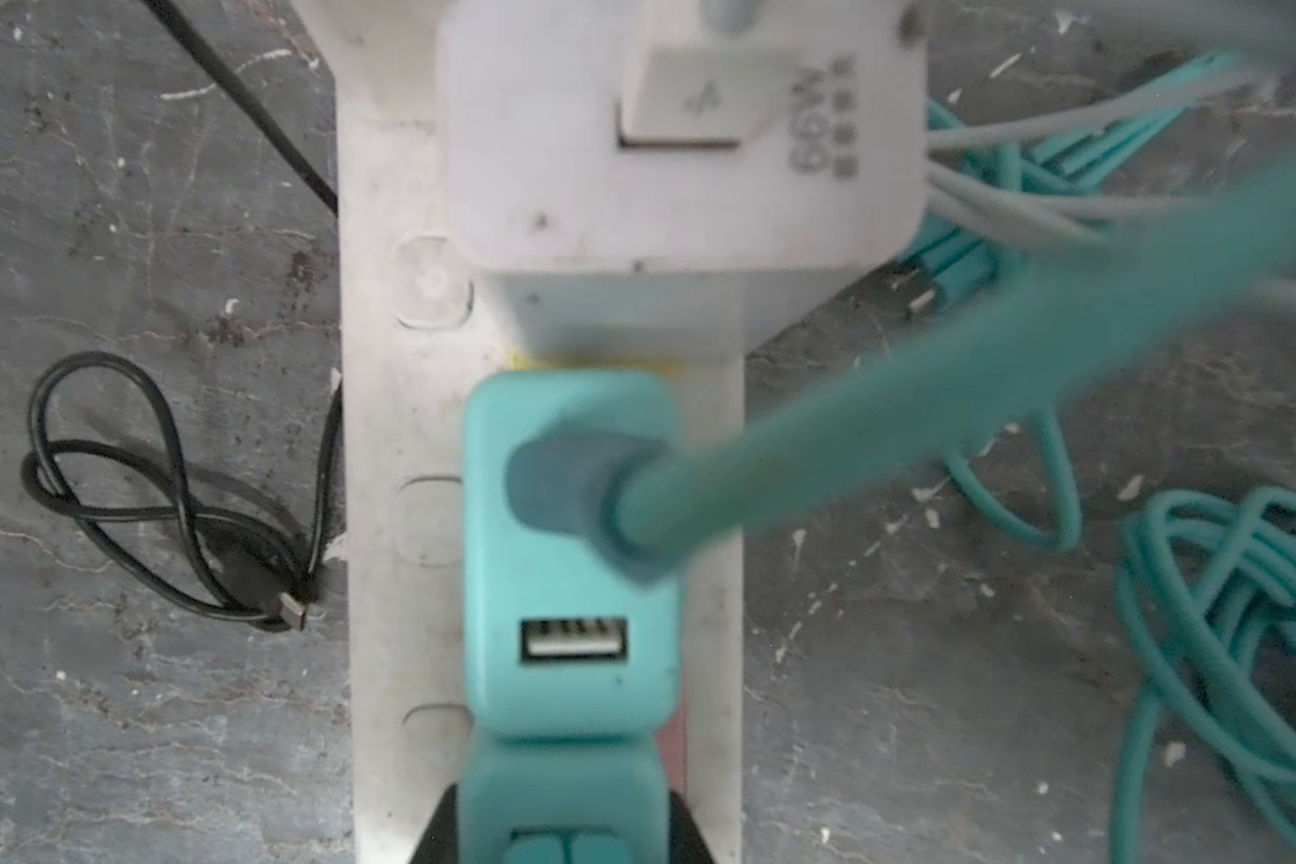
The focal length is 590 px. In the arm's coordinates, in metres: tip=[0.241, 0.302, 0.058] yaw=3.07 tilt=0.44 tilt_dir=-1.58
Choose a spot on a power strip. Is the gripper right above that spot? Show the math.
Power strip: pixel (373, 635)
Going straight down, the gripper lands at: (569, 690)
Gap right in the picture ≈ -0.038 m
Gap up in the picture ≈ 0.021 m
Picture right, in the arm's axes = (cos(yaw), sin(yaw)) = (cos(3.07), sin(3.07)) = (-0.997, 0.072)
Picture up, in the arm's axes = (-sin(yaw), cos(yaw)) = (-0.072, -0.997)
Move = gap right × picture right + gap up × picture up = -0.038 × (-0.997, 0.072) + 0.021 × (-0.072, -0.997) = (0.036, -0.024) m
Target = tip + move = (0.241, 0.302) + (0.036, -0.024) = (0.277, 0.278) m
Distance to move = √(0.036² + (-0.024)²) = 0.043 m
Lined up (within 0.02 m)? 0.043 ≥ 0.02, so no
